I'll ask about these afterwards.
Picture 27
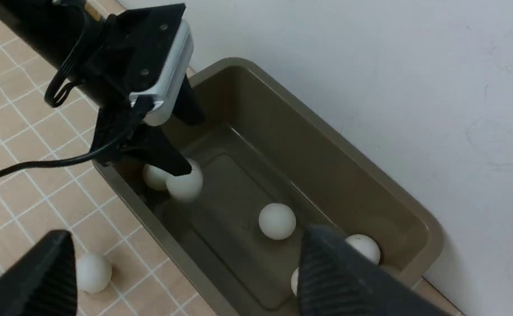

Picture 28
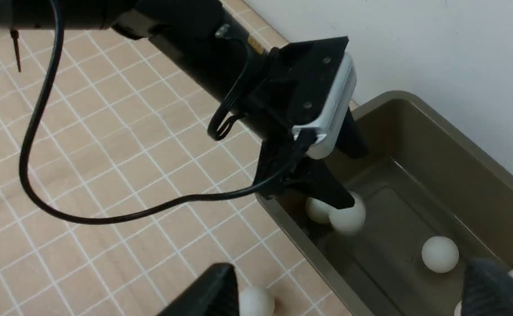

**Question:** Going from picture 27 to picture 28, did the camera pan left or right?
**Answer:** Left.

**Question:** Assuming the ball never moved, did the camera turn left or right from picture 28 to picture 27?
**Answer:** Right.

